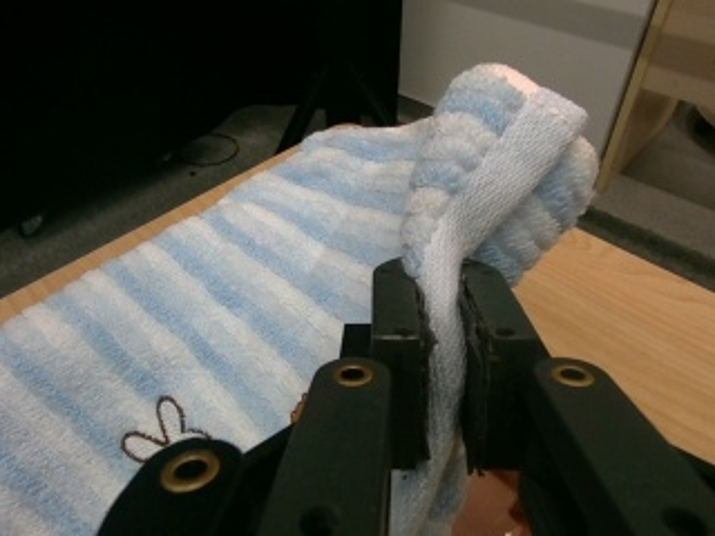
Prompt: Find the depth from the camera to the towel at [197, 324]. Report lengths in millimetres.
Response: 138 millimetres, roughly.

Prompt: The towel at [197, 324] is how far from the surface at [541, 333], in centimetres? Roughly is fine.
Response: Just about 25 centimetres.

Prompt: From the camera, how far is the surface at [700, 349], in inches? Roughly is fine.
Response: Roughly 12 inches.

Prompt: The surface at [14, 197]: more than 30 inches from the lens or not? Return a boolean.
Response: true

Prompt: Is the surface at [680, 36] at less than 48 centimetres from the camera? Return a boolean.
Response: false

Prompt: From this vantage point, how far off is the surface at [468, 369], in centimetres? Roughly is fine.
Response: The depth is 8 centimetres.

